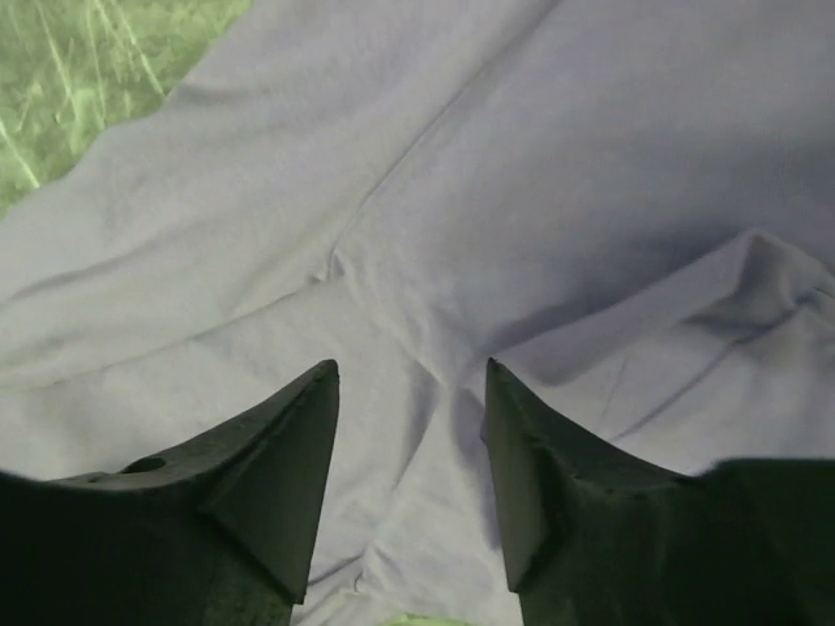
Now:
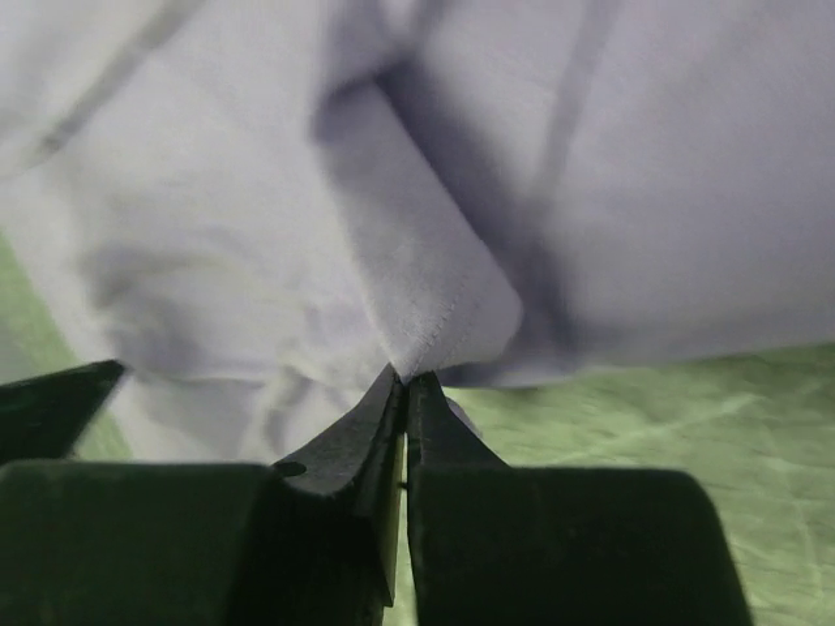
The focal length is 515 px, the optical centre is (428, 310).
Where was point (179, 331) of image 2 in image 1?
hidden
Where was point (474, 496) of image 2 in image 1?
on the gripper
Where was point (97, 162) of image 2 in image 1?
[113, 400]
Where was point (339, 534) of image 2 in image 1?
on the gripper
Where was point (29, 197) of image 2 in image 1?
[7, 415]
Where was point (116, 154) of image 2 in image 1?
[140, 398]
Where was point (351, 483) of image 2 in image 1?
on the gripper
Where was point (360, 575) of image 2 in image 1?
on the gripper
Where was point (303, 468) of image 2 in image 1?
on the gripper
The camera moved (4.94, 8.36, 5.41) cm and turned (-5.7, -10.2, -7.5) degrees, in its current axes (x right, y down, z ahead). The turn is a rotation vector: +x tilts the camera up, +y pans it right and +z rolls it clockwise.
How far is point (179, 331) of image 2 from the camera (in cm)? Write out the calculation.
Match in image 1: hidden, so can't triangulate
Estimated depth ≈ 31.6 cm
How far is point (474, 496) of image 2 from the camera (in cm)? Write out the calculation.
Match in image 1: it moves with the camera, so can't triangulate
Estimated depth ≈ 3.2 cm
